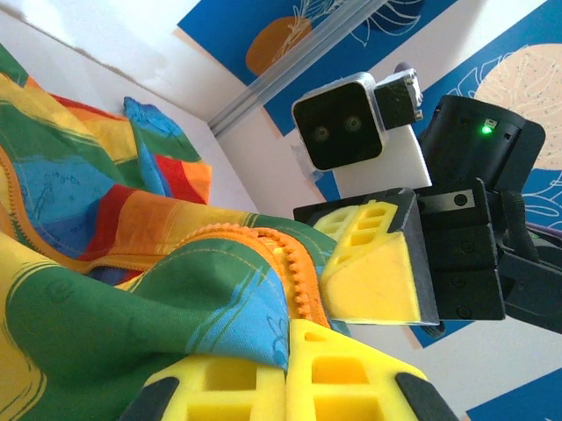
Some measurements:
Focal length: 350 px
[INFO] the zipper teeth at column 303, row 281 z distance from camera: 10.7 cm
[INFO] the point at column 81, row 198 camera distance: 31.1 cm
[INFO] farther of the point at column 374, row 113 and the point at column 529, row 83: The point at column 529, row 83
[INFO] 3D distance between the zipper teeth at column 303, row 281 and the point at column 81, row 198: 28.0 cm
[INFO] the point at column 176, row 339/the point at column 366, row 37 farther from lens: The point at column 366, row 37
